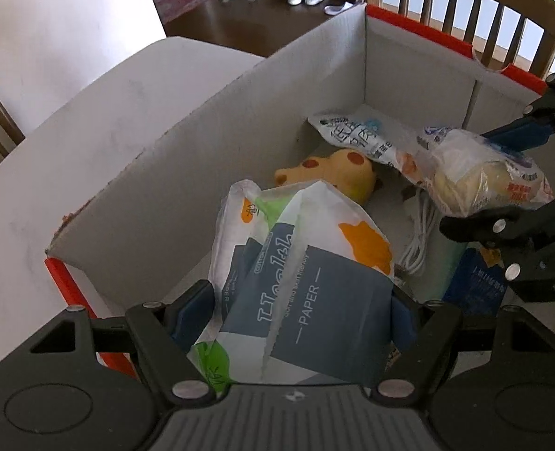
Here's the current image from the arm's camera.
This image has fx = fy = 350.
1. How much distance separates the camera from the surface at [28, 15] in inches? No need to be exact.
26 in
2. distance from the surface at [284, 23] to the surface at [487, 95] in inches? No need to be exact.
74 in
3. What's the z-distance of the surface at [486, 266] from the camera in inches? No need to be exact.
7 in
4. I need to know: is the surface at [449, 44] over 6 in from the camera? True or false?
true
5. I'd like to know how much farther the surface at [88, 93] is than the surface at [487, 95] from where the camera is. In inches, please. No need to be exact.
7 in
6. What's the depth of the surface at [284, 23] in this frame in inches? No need to be exact.
69 in
7. Let me know the depth of the surface at [339, 99]. In inches, please. No need to be exact.
10 in
